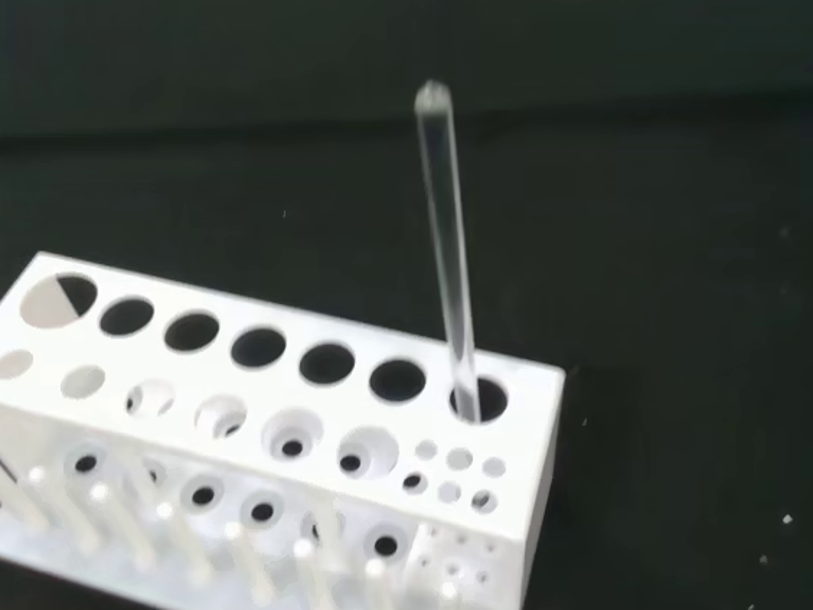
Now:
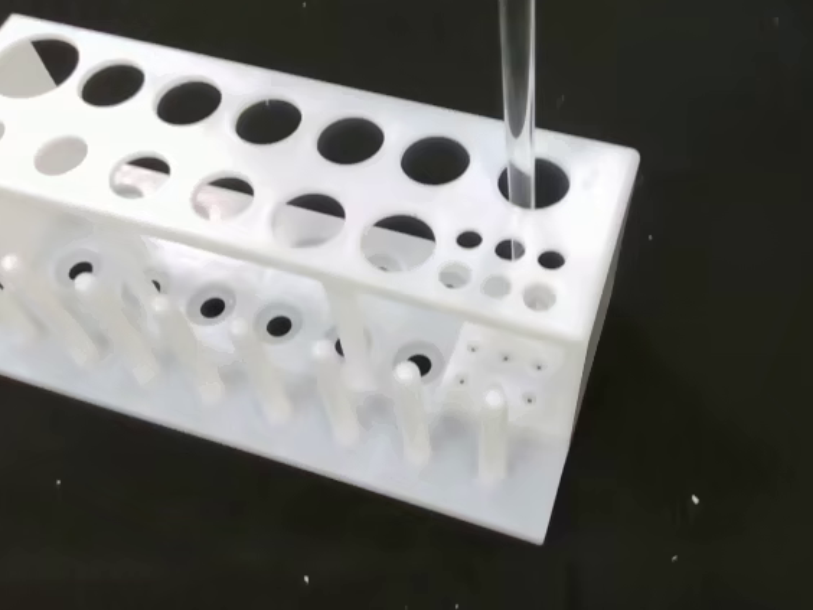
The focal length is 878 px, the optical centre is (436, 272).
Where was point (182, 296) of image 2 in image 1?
[176, 485]
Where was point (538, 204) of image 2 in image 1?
[482, 417]
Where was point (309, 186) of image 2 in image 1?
[292, 405]
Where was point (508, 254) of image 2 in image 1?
[458, 463]
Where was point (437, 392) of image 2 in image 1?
[402, 574]
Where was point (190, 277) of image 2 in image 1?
[184, 468]
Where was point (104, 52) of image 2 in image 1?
[119, 288]
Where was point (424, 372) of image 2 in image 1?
[391, 554]
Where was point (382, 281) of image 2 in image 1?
[354, 490]
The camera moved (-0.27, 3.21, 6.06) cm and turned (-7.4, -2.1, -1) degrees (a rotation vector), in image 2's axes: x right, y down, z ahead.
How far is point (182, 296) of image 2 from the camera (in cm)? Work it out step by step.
In image 1: (176, 485)
Lens distortion: small
With the camera's turn undone = (176, 485) rotated by (7.4, 2.1, 1) degrees = (213, 362)
Parallax in y = 362 - 296 = 66 px
Pixels from centre = 362 - 272 = 90 px
Depth = (focal length · move down - pixels from centre · move ahead) / parallax = (878 · 3.21 - 90 · 6.06) / 66 = (2818.38 - 545.4) / 66 = 2272.98 / 66 = 34.4 cm
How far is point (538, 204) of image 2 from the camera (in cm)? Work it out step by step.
In image 1: (482, 417)
Lens distortion: small
With the camera's turn undone = (482, 417) rotated by (7.4, 2.1, 1) degrees = (512, 304)
Parallax in y = 304 - 204 = 100 px
Pixels from centre = 304 - 272 = 32 px
Depth = (focal length · move down - pixels from centre · move ahead) / parallax = (878 · 3.21 - 32 · 6.06) / 100 = (2818.38 - 193.92) / 100 = 2624.46 / 100 = 26.2 cm
